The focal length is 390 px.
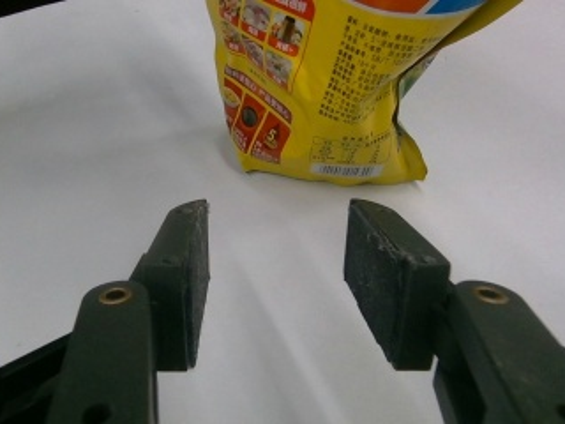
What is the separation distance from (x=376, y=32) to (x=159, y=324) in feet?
0.356

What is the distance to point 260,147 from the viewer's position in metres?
0.188

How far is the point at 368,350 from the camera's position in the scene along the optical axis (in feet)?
0.513

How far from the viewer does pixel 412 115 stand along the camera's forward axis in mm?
244

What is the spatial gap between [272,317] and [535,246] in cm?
12.7

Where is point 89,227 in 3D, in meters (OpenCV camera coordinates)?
(-0.101, 0.008, 0.191)

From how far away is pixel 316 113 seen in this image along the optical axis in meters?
0.155

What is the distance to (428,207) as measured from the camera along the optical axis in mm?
201

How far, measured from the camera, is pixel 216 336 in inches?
6.23

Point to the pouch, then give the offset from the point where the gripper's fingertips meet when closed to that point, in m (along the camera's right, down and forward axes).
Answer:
(316, 80), offset (0.014, -0.056, 0.032)

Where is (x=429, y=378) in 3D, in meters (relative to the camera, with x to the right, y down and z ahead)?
(0.055, 0.063, 0.150)

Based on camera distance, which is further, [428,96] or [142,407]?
[428,96]

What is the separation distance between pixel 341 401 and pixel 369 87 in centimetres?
11.6

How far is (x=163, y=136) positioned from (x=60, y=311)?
0.117 metres

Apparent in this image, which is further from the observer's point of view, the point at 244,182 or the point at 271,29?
the point at 244,182

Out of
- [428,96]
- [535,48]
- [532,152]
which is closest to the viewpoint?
[532,152]

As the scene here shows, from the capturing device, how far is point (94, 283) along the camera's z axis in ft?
0.565

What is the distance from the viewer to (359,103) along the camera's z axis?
0.480 feet
